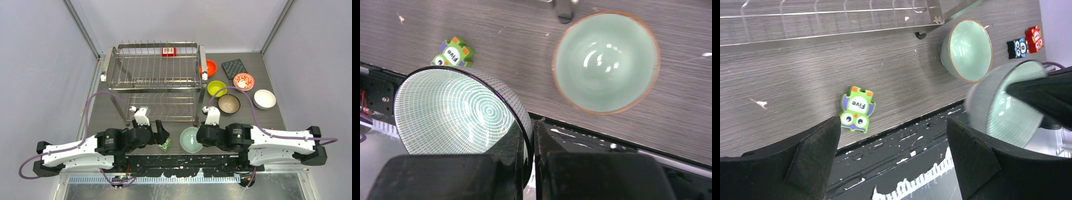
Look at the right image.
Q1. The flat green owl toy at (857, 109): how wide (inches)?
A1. 2.0 in

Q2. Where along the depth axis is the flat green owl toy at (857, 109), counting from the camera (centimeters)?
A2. 28.4 cm

